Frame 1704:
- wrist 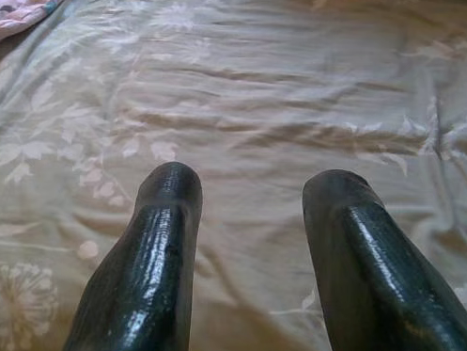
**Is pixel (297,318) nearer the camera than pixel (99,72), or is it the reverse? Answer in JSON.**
{"answer": "pixel (297,318)"}

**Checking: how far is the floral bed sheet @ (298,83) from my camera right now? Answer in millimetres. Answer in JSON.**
{"answer_mm": 540}

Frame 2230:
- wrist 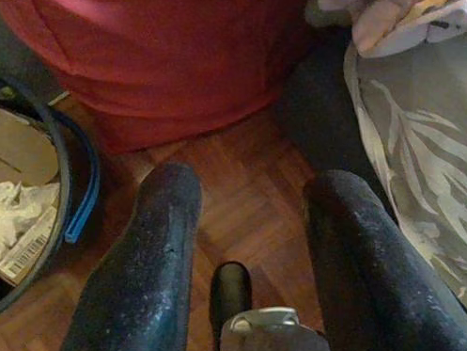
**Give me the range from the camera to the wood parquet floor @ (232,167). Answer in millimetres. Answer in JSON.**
{"answer_mm": 692}

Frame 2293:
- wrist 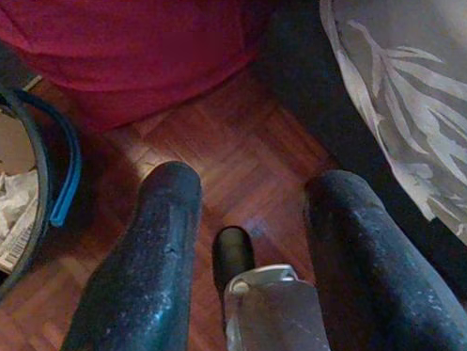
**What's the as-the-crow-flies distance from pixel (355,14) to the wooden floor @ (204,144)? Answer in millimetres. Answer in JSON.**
{"answer_mm": 363}

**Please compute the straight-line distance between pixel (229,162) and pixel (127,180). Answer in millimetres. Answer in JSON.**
{"answer_mm": 181}

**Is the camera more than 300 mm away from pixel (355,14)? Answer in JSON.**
{"answer": true}

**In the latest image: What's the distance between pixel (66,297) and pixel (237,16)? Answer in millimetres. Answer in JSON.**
{"answer_mm": 524}

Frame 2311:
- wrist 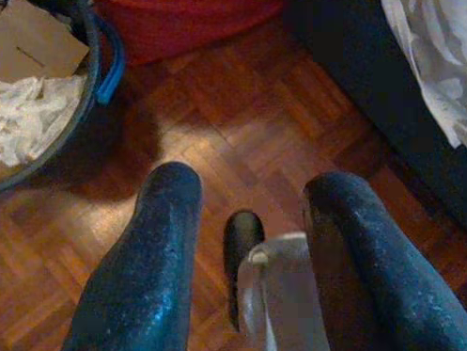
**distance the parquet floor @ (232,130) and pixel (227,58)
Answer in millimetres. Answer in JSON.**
{"answer_mm": 134}

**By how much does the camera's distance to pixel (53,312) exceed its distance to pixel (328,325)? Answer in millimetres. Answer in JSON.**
{"answer_mm": 538}

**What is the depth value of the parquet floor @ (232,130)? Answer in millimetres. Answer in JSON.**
{"answer_mm": 679}

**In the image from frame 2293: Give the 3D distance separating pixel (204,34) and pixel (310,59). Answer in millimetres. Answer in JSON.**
{"answer_mm": 145}

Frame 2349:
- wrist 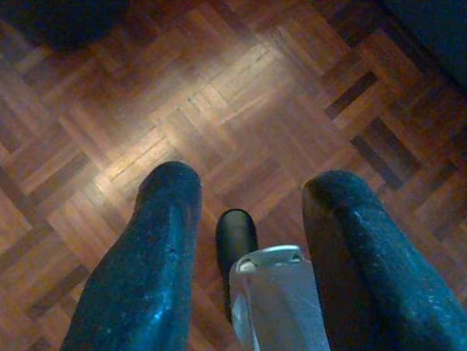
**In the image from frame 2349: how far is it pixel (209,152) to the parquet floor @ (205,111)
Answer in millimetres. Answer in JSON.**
{"answer_mm": 74}

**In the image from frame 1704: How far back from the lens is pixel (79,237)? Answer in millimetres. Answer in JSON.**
{"answer_mm": 384}

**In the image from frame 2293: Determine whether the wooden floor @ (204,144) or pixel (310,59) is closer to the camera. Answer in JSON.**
{"answer": "pixel (310,59)"}

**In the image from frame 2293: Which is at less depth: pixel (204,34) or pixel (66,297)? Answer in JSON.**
{"answer": "pixel (204,34)"}

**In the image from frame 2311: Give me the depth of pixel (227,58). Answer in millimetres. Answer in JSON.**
{"answer_mm": 693}

